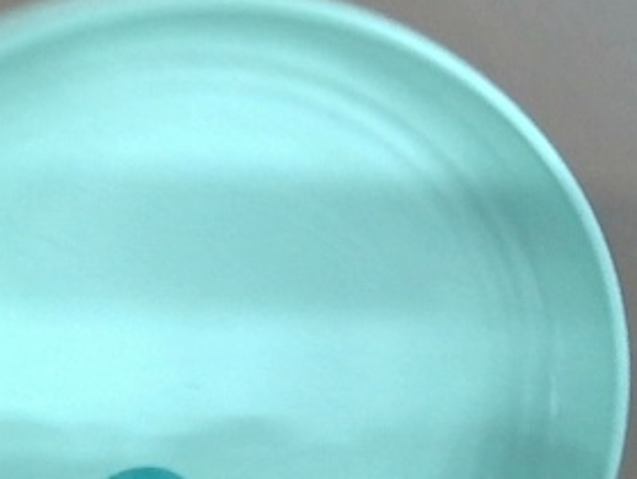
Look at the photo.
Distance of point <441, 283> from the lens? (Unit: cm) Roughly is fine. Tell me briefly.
Somewhere near 21 centimetres.
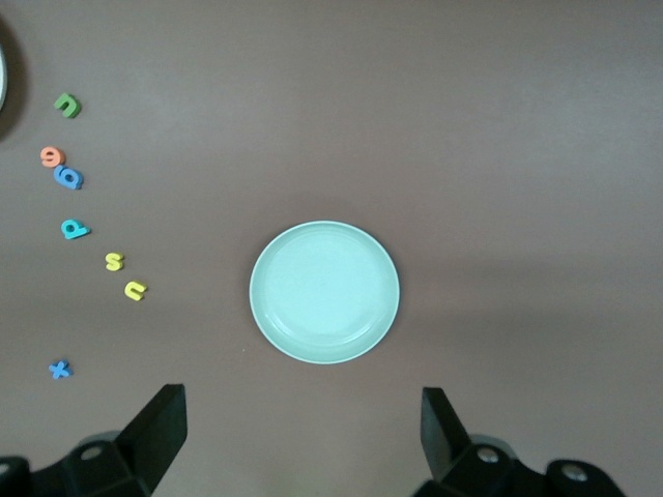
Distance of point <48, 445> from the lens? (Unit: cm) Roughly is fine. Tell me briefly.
Somewhere near 61 centimetres.
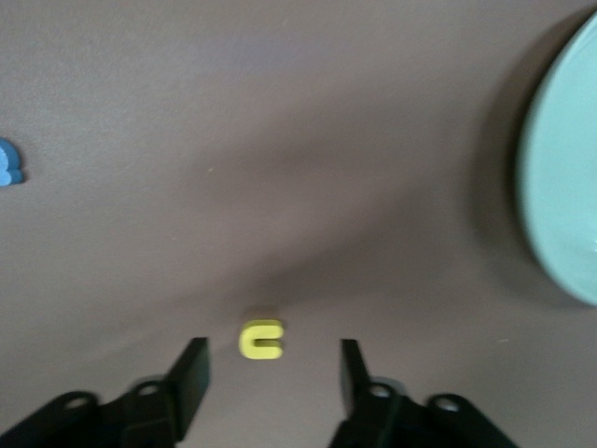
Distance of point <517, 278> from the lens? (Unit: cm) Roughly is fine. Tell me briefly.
Somewhere near 24 centimetres.
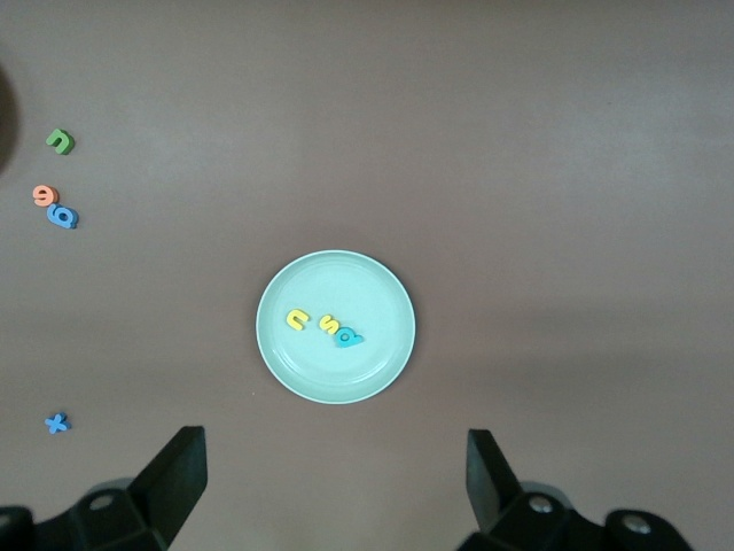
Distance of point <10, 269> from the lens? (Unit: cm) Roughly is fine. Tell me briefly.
Somewhere near 57 centimetres.
